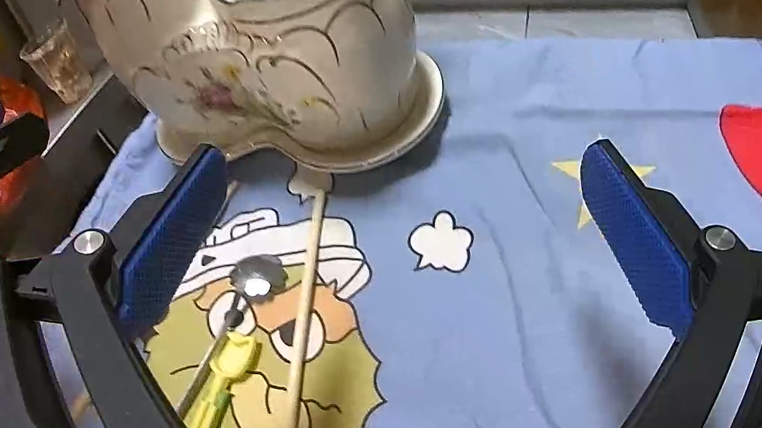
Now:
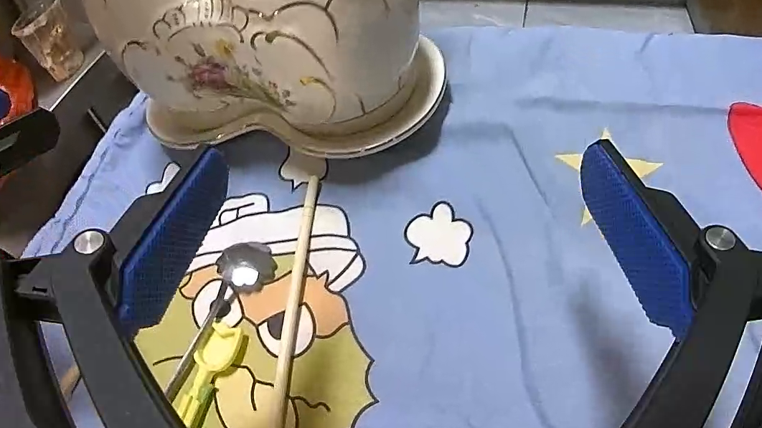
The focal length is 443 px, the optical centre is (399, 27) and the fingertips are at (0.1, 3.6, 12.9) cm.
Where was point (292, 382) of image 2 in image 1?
[304, 386]
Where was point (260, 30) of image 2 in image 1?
[264, 54]
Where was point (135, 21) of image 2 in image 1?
[145, 48]
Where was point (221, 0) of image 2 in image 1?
[226, 26]
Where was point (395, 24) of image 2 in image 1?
[393, 44]
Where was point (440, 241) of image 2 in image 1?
[442, 248]
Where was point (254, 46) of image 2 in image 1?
[259, 69]
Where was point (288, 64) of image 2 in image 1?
[291, 85]
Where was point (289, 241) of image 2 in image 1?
[298, 252]
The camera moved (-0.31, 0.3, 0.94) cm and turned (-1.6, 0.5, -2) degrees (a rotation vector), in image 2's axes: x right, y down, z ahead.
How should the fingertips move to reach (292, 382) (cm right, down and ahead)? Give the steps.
Match in image 1: (304, 386)
Lens distortion: too large to triangulate
Depth by eye ≈ 12.9 cm
Right of the camera ≈ -4.2 cm
Down from the camera ≈ 14.1 cm
From the fingertips = (right, down, depth) − fingertips = (-4.2, 14.1, 12.9) − (0.1, 3.6, 12.9) = (-4.3, 10.5, 0.0) cm
Is that point where the fingertips would close? no
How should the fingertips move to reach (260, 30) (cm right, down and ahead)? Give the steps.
Match in image 1: (264, 54)
Lens distortion: small
Corrected for the turn = (264, 54) rotated by (1.6, -0.5, 2) degrees = (259, 37)
Disparity in y = 37 − 30 = 7 px, too small to triangulate
Depth by eye ≈ 16.4 cm
Right of the camera ≈ -5.3 cm
Down from the camera ≈ 0.1 cm
From the fingertips = (right, down, depth) − fingertips = (-5.3, 0.1, 16.4) − (0.1, 3.6, 12.9) = (-5.4, -3.5, 3.5) cm
Is that point where the fingertips would close? no
